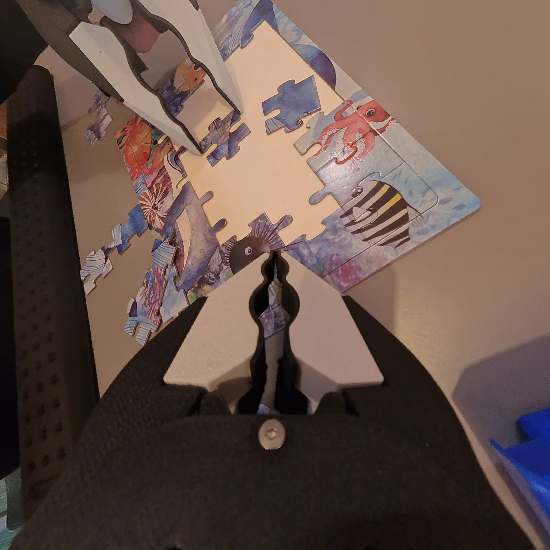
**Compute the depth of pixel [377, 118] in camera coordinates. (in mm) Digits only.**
161

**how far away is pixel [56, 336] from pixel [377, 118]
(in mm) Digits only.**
345

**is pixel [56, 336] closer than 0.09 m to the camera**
No

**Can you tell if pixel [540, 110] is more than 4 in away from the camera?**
Yes

